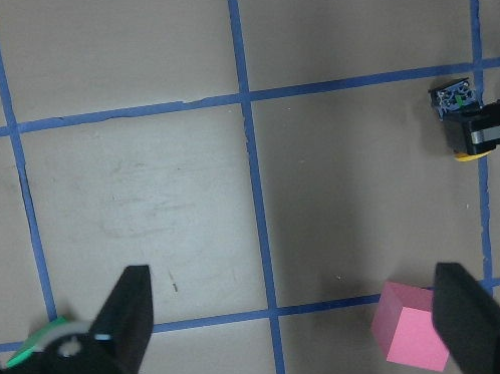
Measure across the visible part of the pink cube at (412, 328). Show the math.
Actual size ~ 7.8 cm
Opposite edges: (405, 364), (421, 289)
Size in the image = sqrt((421 - 405)**2 + (364 - 289)**2) = 77 px
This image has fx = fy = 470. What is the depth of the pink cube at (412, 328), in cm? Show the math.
Depth = focal length * actual size / size in the image = 470 * 7.8 / 77 = 47.6 cm
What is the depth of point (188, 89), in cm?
47.1
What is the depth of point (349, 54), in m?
0.47
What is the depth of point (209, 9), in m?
0.46
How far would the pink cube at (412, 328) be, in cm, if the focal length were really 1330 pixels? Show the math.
Depth = focal length * actual size / size in the image = 1330 * 7.8 / 77 = 134.7 cm
